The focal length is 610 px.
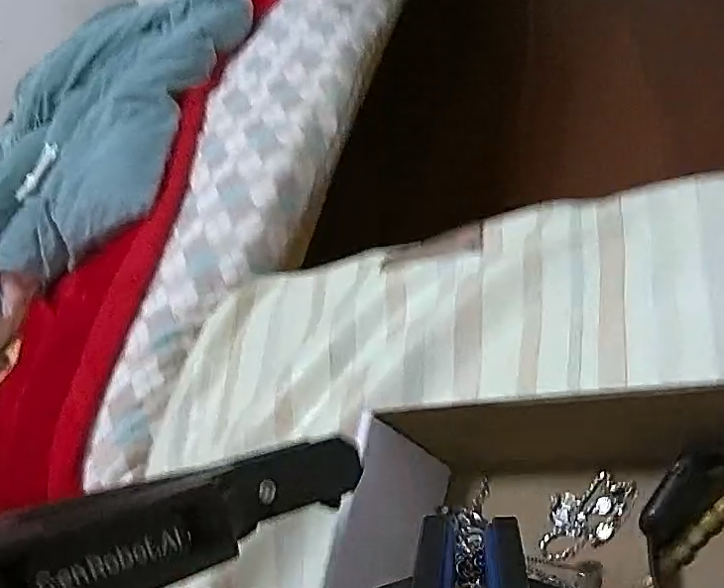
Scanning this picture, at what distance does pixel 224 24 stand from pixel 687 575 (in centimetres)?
92.8

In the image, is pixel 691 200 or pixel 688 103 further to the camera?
pixel 688 103

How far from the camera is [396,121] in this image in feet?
4.88

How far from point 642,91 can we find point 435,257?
0.89m

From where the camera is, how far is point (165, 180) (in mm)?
698

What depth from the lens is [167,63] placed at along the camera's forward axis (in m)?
0.80

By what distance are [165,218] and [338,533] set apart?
50.3cm

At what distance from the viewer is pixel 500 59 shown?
4.592ft

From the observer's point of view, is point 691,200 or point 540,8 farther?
point 540,8

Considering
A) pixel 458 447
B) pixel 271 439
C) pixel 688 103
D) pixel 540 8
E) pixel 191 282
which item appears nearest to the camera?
pixel 458 447

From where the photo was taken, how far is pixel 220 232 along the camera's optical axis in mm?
614

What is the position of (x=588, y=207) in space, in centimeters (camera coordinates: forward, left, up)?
(34.5, -13.2, 5.4)

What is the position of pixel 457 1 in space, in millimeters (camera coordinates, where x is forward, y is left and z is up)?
(1761, -262, 930)

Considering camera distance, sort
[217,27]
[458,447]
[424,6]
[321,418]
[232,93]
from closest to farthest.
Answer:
1. [458,447]
2. [321,418]
3. [232,93]
4. [217,27]
5. [424,6]

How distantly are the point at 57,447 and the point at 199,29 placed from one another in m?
0.63

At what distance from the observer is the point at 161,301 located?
573 millimetres

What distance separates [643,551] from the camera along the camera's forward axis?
0.714 feet

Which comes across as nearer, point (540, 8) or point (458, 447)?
point (458, 447)

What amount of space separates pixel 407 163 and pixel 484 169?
22.3cm

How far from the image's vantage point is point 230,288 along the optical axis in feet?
1.90

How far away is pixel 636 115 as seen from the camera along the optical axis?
1020mm

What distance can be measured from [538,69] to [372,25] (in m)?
0.55

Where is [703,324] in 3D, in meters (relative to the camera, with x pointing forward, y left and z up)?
(0.259, -0.162, -0.011)
